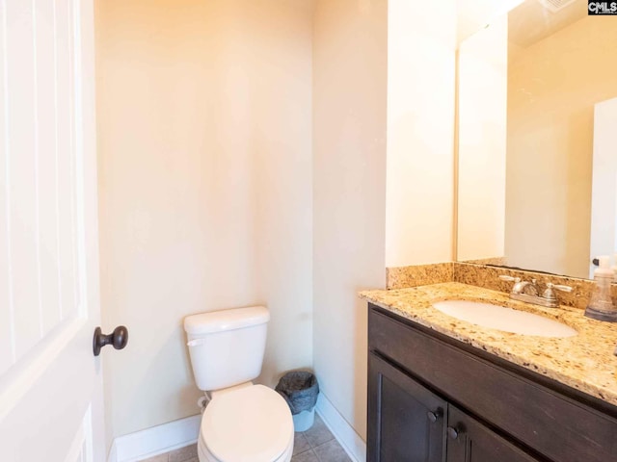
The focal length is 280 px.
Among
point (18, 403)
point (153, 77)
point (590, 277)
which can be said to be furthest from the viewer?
point (153, 77)

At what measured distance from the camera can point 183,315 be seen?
1498 mm

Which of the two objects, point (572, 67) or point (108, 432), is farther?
point (108, 432)

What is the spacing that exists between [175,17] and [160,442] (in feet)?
7.26

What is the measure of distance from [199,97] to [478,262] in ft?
5.35

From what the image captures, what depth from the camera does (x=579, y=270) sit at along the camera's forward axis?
0.98 m

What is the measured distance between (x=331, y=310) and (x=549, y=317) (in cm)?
99

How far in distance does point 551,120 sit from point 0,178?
1550mm

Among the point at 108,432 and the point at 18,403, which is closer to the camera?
the point at 18,403

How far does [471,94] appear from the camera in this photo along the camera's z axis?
1.31 m

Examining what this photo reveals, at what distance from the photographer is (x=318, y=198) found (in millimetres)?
1740

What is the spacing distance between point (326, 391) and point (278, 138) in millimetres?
1559

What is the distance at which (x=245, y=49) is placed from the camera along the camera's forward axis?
5.23 ft

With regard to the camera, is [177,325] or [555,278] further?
[177,325]

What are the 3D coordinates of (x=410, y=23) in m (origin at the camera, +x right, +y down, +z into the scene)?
(0.44, -0.89, 1.20)

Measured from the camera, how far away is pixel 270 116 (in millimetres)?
1673

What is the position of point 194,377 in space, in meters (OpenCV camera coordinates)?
(-0.62, 0.80, 1.52)

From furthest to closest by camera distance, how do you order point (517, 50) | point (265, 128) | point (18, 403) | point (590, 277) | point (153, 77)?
point (265, 128), point (153, 77), point (517, 50), point (590, 277), point (18, 403)

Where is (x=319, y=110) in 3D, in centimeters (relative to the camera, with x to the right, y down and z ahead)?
(7, -74, 171)

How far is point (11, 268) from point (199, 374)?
125 centimetres

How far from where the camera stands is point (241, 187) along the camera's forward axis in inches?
63.4

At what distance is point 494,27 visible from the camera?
1.23 metres

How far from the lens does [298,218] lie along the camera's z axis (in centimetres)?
177
